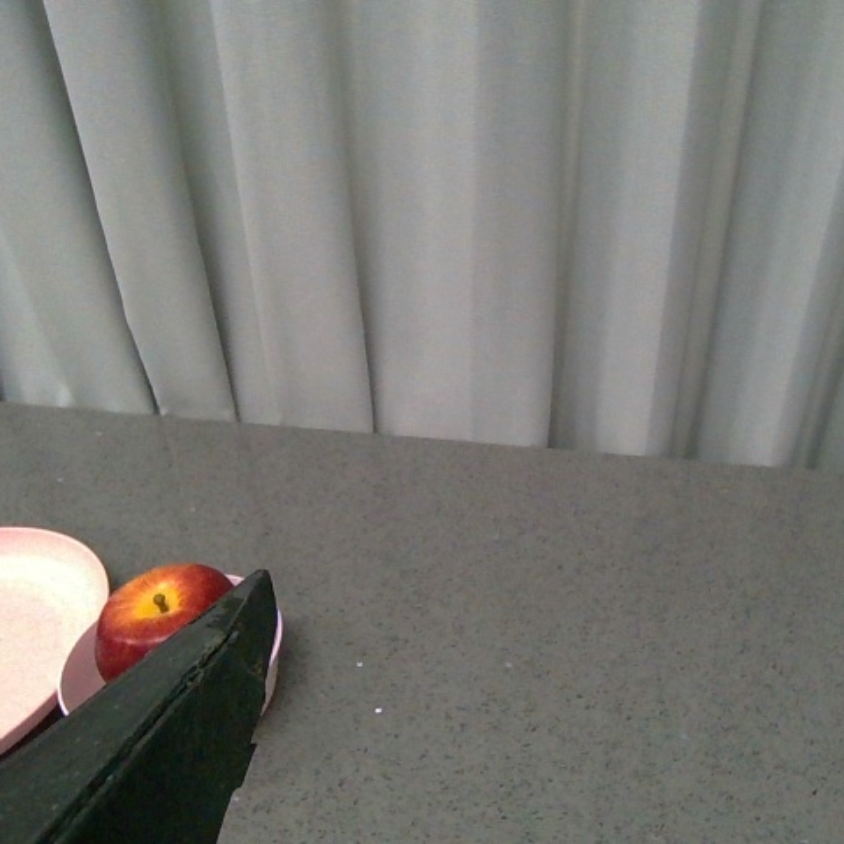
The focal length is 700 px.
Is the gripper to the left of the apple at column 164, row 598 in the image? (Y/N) N.
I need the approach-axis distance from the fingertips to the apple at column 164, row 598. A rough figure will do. 21 centimetres in the pointing direction.
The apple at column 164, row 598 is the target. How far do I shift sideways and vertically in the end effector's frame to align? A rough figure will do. It's 19 centimetres to the left and 20 centimetres down.
